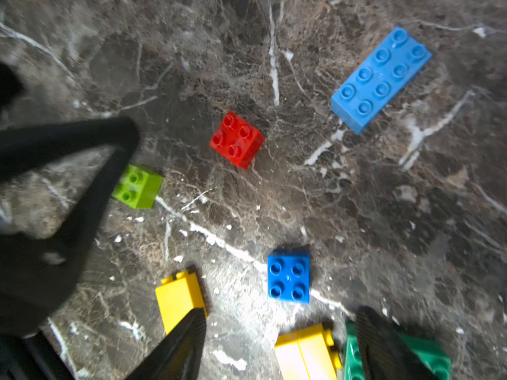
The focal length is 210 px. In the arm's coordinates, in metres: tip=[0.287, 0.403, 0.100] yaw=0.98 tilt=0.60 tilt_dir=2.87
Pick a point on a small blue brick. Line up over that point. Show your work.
Small blue brick: pixel (288, 275)
Going straight down, the gripper lands at: (296, 278)
Gap right in the picture ≈ -0.006 m
Gap up in the picture ≈ 0.002 m
Picture right, in the arm's axes = (cos(yaw), sin(yaw)) = (cos(0.98), sin(0.98)) = (0.557, 0.830)
Picture up, in the arm's axes = (-sin(yaw), cos(yaw)) = (-0.830, 0.557)
Move = gap right × picture right + gap up × picture up = -0.006 × (0.557, 0.830) + 0.002 × (-0.830, 0.557) = (-0.005, -0.004) m
Target = tip + move = (0.287, 0.403) + (-0.005, -0.004) = (0.282, 0.399) m
Distance to move = √((-0.005)² + (-0.004)²) = 0.006 m
Lined up before moving (within 0.02 m)? 0.006 < 0.02, so yes
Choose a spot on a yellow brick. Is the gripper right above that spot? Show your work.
Yellow brick: pixel (305, 352)
Going straight down, the gripper lands at: (296, 278)
Gap right in the picture ≈ 0.006 m
Gap up in the picture ≈ -0.050 m
Picture right, in the arm's axes = (cos(yaw), sin(yaw)) = (cos(0.98), sin(0.98)) = (0.557, 0.830)
Picture up, in the arm's axes = (-sin(yaw), cos(yaw)) = (-0.830, 0.557)
Move = gap right × picture right + gap up × picture up = 0.006 × (0.557, 0.830) + (-0.050) × (-0.830, 0.557) = (0.045, -0.023) m
Target = tip + move = (0.287, 0.403) + (0.045, -0.023) = (0.332, 0.380) m
Distance to move = √(0.045² + (-0.023)²) = 0.051 m
Lined up (within 0.02 m)? 0.051 ≥ 0.02, so no
